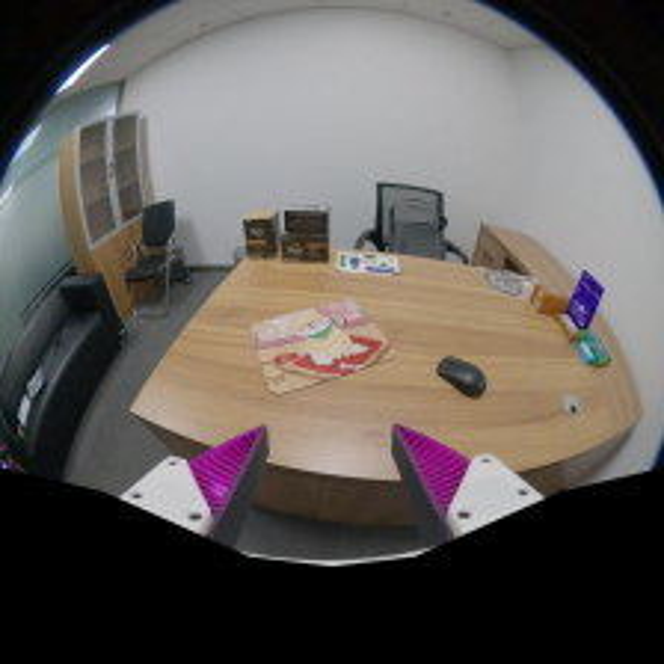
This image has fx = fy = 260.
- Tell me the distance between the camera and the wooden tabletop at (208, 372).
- It's roughly 468 millimeters from the lens.
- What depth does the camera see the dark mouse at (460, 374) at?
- It's about 435 millimeters away.
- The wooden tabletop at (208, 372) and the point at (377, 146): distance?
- Just about 1782 millimeters.
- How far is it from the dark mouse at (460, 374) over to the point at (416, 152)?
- Somewhere around 1704 millimeters.
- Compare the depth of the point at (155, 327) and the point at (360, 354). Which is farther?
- The point at (155, 327) is further.
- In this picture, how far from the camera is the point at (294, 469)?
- About 339 millimeters.
